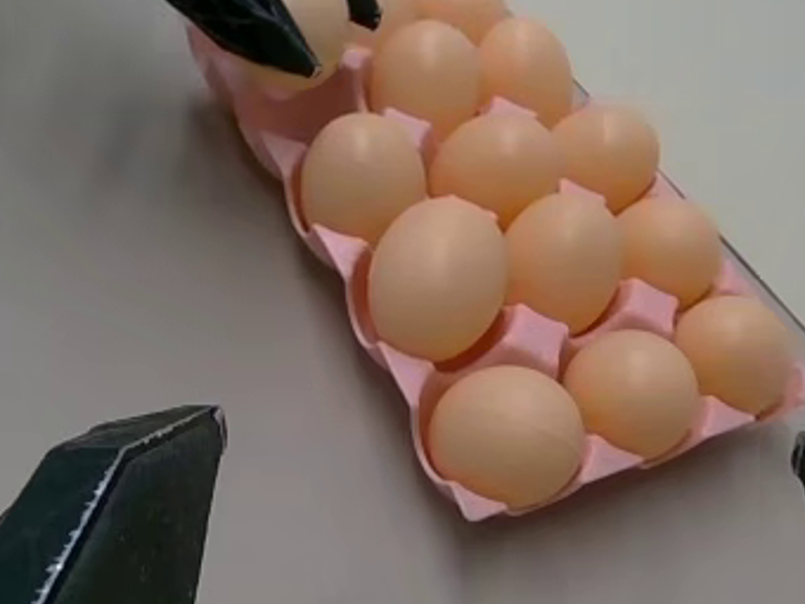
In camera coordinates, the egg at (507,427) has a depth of 25.4 centimetres.
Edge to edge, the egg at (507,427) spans 4.3 centimetres.
